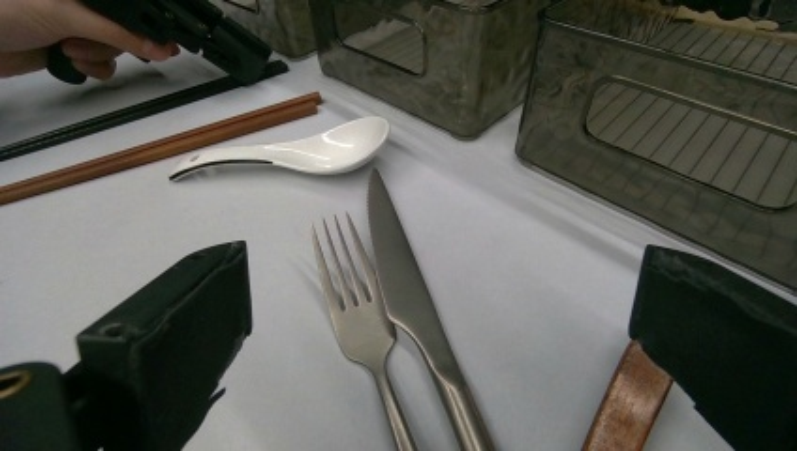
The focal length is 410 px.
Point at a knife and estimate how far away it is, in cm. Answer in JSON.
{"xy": [405, 292], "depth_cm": 17.4}
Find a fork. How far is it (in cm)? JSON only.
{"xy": [363, 326], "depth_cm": 16.6}
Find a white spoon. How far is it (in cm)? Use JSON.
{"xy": [333, 153], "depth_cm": 22.7}
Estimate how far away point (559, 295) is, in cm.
17.1
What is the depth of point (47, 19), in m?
0.257
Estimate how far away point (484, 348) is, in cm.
15.8
